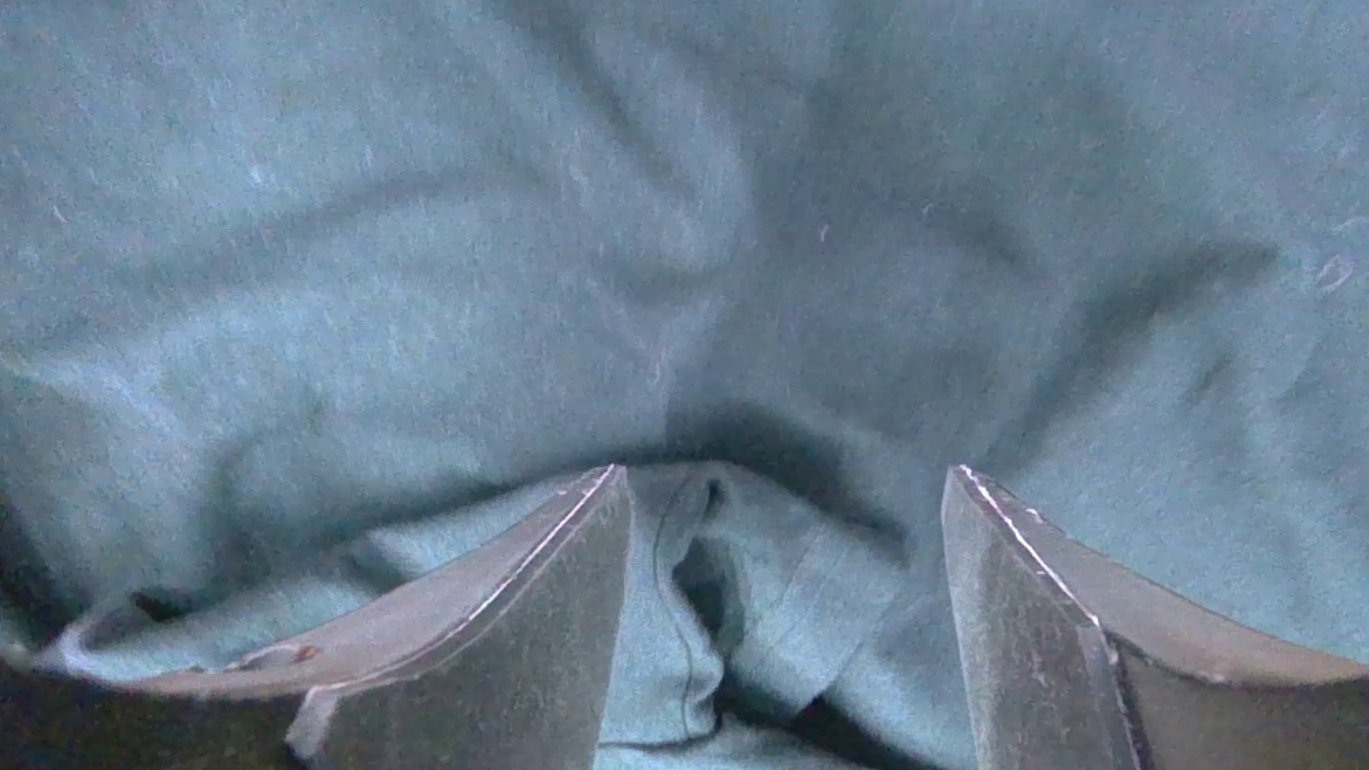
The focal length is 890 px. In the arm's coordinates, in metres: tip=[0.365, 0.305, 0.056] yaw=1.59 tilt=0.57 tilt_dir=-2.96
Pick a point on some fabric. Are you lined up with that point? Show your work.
Fabric: pixel (1130, 199)
Going straight down, the gripper lands at: (803, 414)
Error right in the picture ≈ 0.061 m
Error up in the picture ≈ 0.044 m
Picture right, in the arm's axes = (cos(yaw), sin(yaw)) = (cos(1.59), sin(1.59)) = (-0.019, 1.000)
Picture up, in the arm's axes = (-sin(yaw), cos(yaw)) = (-1.000, -0.019)
Move = error right × picture right + error up × picture up = 0.061 × (-0.019, 1.000) + 0.044 × (-1.000, -0.019) = (-0.045, 0.060) m
New position = tip + move = (0.365, 0.305) + (-0.045, 0.060) = (0.320, 0.365) m
Length of the move = √((-0.045)² + 0.060²) = 0.075 m
Lined up (within 0.02 m)? 0.075 ≥ 0.02, so no
